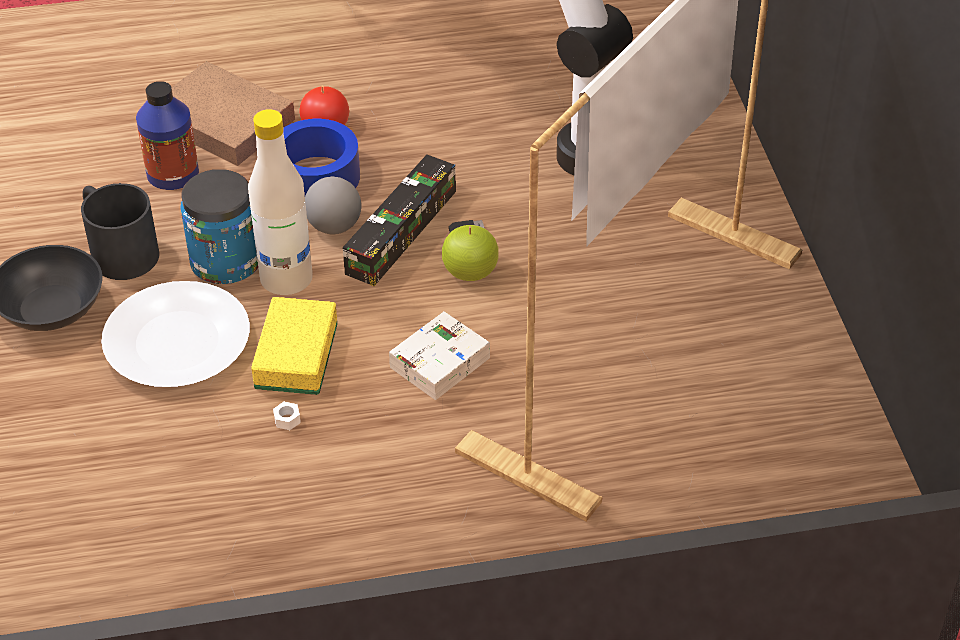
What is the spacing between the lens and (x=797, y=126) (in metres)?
2.029

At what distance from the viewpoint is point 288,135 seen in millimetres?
2120

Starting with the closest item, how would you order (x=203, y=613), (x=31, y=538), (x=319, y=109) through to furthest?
(x=203, y=613) < (x=31, y=538) < (x=319, y=109)

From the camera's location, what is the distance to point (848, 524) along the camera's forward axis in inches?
64.06

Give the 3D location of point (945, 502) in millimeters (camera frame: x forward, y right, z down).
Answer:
(1644, 432, 170)

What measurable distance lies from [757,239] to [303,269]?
0.522 m

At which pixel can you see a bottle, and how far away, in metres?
(278, 211), 1.908 metres

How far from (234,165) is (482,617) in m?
0.764

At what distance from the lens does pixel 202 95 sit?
7.230 feet

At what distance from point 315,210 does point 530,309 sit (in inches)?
18.71

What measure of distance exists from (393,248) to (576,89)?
0.287 meters

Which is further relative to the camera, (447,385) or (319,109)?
(319,109)

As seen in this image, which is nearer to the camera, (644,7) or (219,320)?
(219,320)

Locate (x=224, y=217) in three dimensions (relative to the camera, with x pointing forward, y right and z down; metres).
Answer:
(1.937, -0.280, -0.112)

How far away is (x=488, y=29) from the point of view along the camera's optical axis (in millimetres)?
2345

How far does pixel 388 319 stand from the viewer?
1970mm

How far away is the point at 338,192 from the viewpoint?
6.640 ft

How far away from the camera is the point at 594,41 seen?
1.992 m
